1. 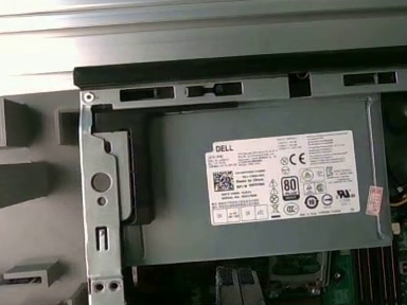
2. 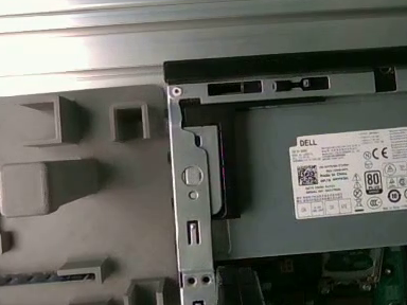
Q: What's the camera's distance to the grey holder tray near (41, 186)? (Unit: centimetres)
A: 23.0
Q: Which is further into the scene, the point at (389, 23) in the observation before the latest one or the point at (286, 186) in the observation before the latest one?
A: point at (389, 23) in the observation before the latest one
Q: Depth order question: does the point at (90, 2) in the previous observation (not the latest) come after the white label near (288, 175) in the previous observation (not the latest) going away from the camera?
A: Yes.
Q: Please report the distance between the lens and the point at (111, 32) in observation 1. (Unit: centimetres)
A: 37.5
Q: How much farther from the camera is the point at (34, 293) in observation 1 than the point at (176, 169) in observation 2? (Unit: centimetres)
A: 16.8
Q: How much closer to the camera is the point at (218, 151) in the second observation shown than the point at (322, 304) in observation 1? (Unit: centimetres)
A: 15.3
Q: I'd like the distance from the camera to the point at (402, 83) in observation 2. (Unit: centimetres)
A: 20.7
